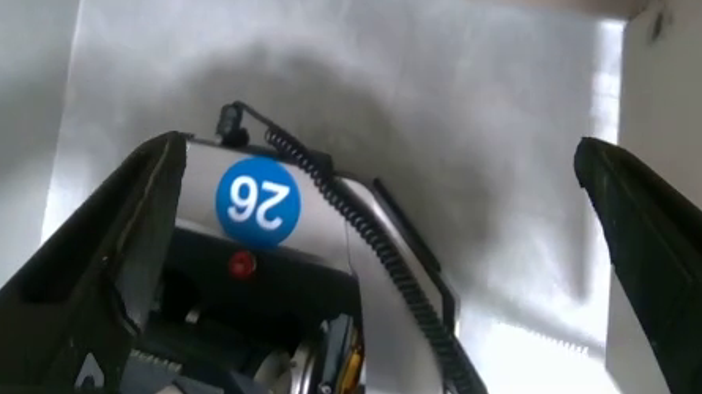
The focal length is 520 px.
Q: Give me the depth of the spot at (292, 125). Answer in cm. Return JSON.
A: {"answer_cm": 79.6}
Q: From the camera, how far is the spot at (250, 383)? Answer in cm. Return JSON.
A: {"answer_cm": 47.2}
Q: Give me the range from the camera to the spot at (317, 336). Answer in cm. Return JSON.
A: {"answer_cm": 58.8}
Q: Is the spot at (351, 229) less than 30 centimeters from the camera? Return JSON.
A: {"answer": false}
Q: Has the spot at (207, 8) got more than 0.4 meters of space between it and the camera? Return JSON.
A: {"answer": true}
